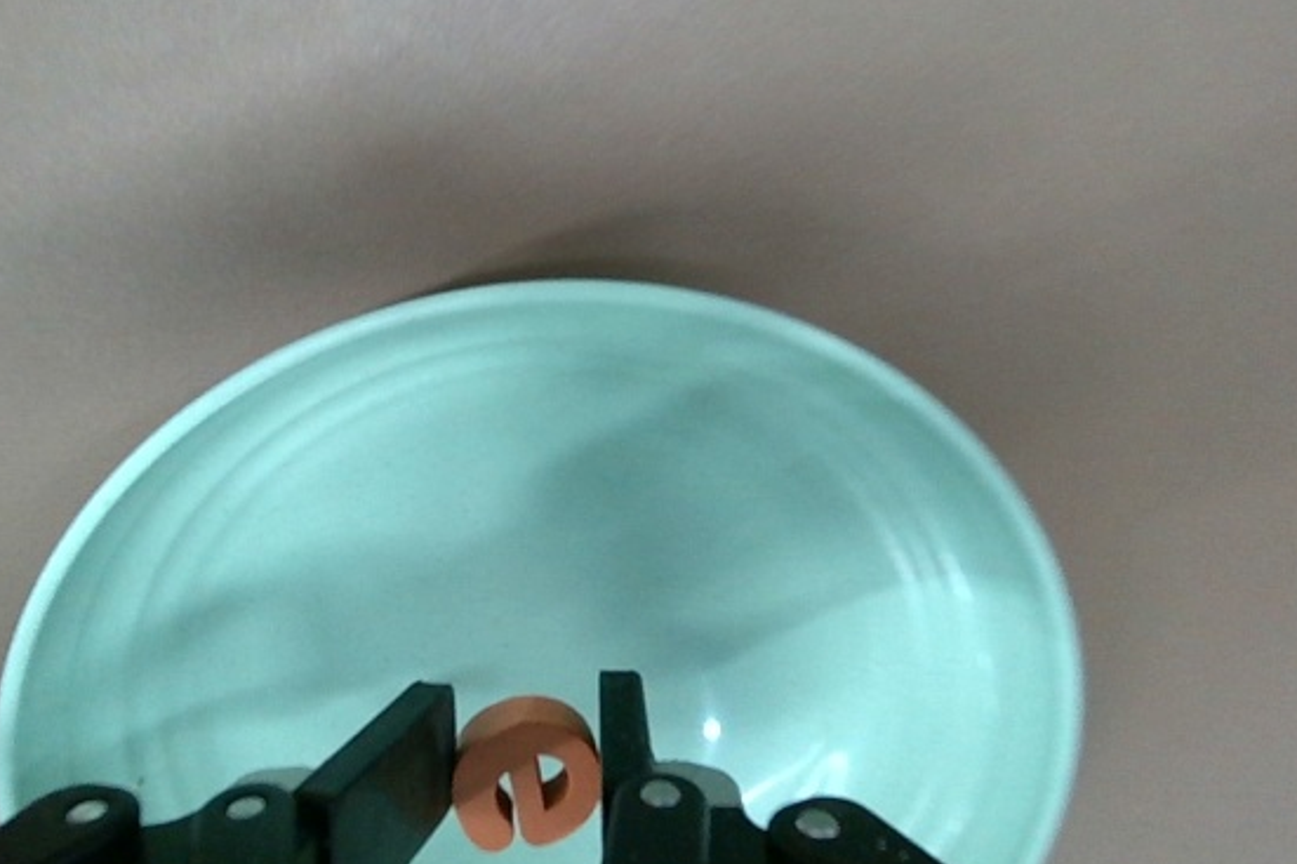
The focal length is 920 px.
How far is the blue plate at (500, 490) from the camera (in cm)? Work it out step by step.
Real span ≈ 17.2 cm
Edges: (72, 527), (1068, 616)
Apparent span = √((1068 - 72)² + (616 - 527)²) = 1000 px
Depth = focal length × real span / apparent span = 920 × 17.2 / 1000 = 15.8 cm
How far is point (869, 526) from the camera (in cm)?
17.7
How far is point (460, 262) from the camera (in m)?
0.164
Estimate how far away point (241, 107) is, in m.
0.153
